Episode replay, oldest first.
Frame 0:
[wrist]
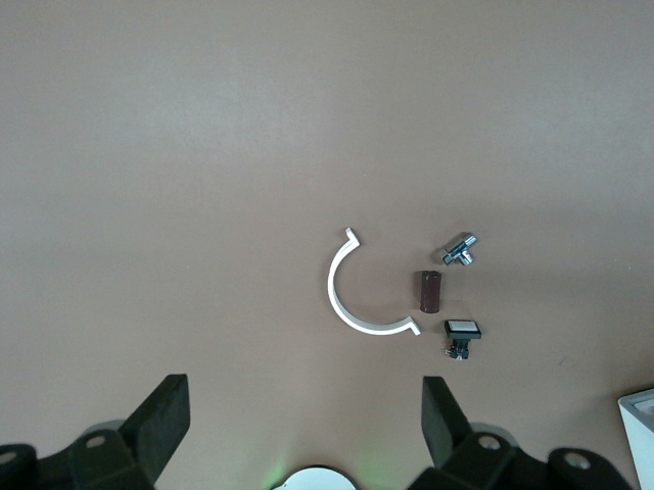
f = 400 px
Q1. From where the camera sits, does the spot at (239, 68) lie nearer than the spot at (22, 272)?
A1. Yes

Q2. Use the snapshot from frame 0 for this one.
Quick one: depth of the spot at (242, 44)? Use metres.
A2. Around 0.560 meters

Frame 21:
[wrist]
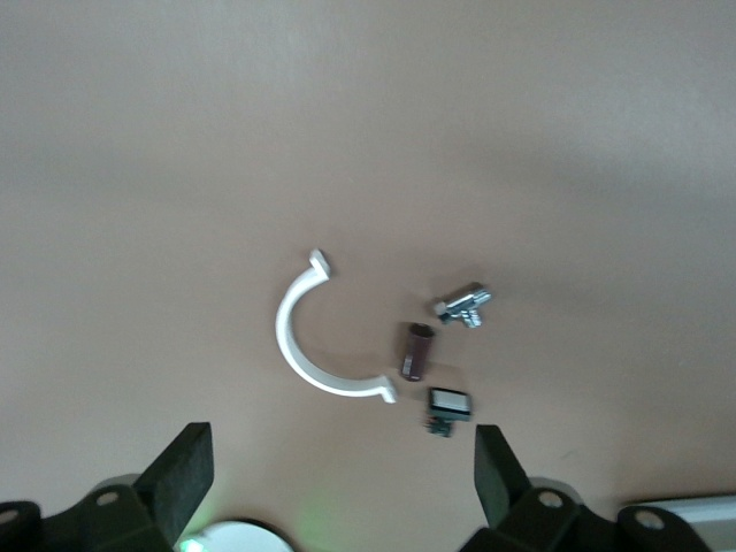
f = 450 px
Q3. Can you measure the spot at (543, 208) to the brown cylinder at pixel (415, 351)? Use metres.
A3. Around 0.200 meters

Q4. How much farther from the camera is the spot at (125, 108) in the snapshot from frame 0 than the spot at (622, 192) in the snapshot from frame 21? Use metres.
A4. 0.155 meters

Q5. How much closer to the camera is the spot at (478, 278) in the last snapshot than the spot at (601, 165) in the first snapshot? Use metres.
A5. 0.085 meters

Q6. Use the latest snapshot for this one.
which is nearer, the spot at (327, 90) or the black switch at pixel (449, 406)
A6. The spot at (327, 90)

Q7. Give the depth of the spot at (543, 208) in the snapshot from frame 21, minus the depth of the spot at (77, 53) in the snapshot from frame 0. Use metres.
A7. -0.130 meters

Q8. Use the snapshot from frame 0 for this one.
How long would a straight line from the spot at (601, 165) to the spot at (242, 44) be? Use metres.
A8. Around 0.544 meters

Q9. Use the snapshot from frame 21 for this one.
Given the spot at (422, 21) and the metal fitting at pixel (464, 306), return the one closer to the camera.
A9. The spot at (422, 21)

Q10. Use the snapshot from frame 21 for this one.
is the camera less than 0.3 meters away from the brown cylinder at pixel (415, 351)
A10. No

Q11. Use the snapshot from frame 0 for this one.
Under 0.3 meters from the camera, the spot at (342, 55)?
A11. No

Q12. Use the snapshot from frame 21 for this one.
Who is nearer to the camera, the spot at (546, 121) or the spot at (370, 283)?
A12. The spot at (546, 121)

